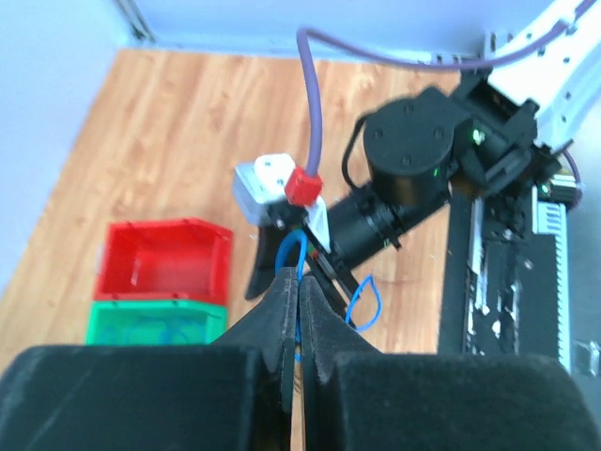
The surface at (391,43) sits 82.7 centimeters from the camera.
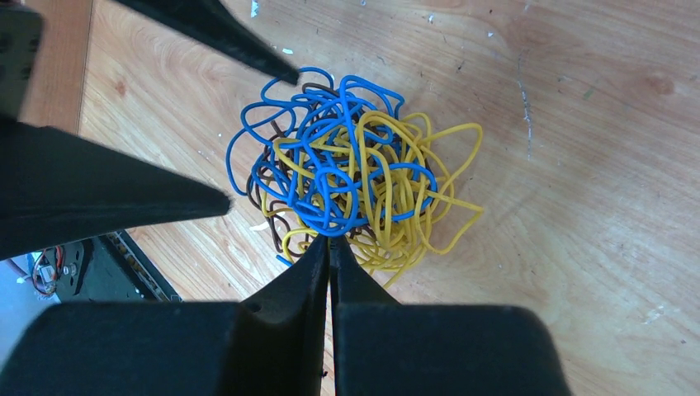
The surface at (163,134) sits 28.7 centimeters from the camera.
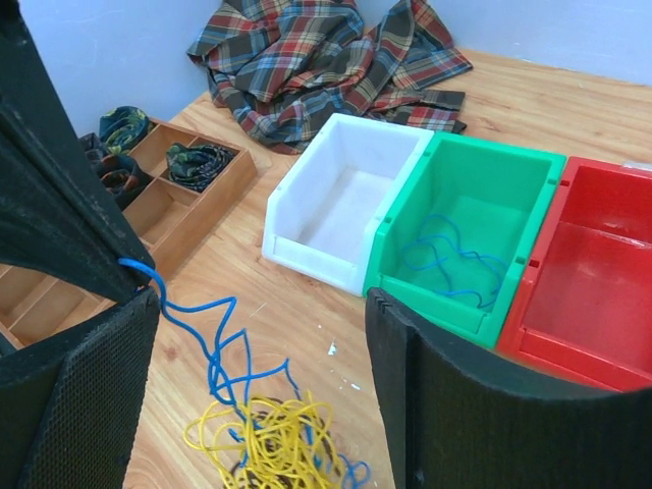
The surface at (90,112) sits 64.4 centimeters from the camera.
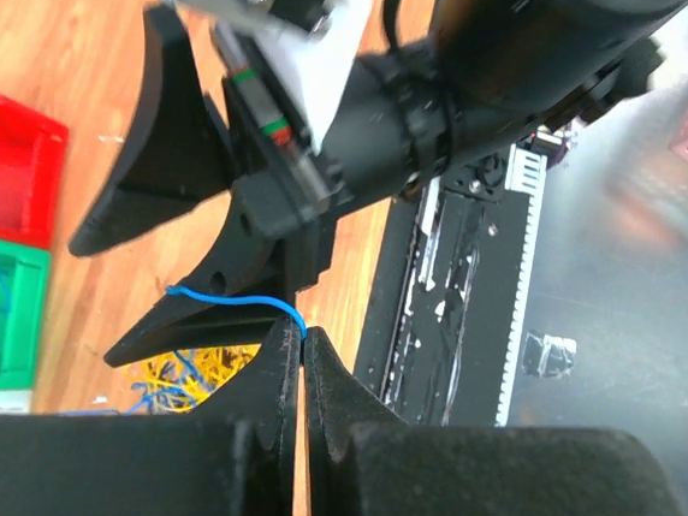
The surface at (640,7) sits 13.4 centimeters from the camera.
